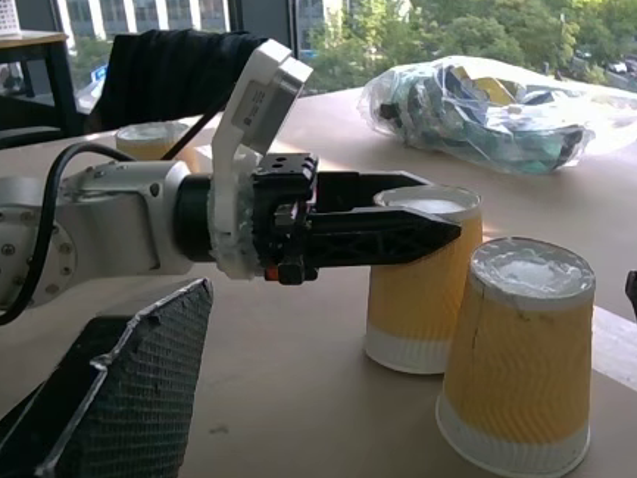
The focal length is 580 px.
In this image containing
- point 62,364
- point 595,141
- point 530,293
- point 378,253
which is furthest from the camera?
point 595,141

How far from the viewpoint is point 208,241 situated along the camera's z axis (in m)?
0.294

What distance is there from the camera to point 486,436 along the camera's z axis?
243mm

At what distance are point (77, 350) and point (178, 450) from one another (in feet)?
0.080

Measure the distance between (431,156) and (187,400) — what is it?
0.557m

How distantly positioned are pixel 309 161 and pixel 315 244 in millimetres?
53

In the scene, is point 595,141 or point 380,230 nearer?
point 380,230

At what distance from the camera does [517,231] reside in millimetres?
450

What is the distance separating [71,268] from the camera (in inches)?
11.45

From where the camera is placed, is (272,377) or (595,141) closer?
(272,377)

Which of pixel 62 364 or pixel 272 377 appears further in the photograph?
pixel 272 377

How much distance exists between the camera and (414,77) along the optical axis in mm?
627

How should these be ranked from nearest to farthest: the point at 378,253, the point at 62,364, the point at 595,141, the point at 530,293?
the point at 62,364, the point at 530,293, the point at 378,253, the point at 595,141

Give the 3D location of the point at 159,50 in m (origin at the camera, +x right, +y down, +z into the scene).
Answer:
(-0.319, -0.380, 1.204)

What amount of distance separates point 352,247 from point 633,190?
36.5cm

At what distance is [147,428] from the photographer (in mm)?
77

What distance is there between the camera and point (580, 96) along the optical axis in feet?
1.750

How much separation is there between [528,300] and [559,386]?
3.9cm

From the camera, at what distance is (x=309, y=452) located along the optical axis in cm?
26.2

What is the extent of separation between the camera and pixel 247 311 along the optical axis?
1.208 feet

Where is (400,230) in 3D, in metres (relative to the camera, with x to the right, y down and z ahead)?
(0.038, -0.004, 0.268)

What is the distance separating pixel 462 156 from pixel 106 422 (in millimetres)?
577

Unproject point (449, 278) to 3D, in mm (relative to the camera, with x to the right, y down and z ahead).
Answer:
(64, 19, 284)
